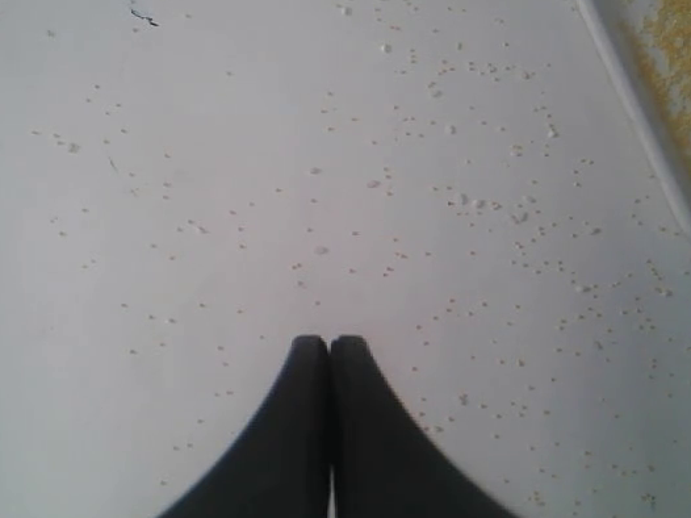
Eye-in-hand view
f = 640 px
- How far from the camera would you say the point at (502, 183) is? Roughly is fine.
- Roughly 312mm.
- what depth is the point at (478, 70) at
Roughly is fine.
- 312mm from the camera.
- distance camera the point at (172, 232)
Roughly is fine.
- Somewhere near 294mm.
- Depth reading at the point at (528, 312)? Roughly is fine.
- About 313mm.
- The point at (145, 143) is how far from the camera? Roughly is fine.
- It's roughly 293mm from the lens.
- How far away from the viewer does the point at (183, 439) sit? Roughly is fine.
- 294mm, roughly.
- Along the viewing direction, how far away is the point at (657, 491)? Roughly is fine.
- It's about 320mm away.
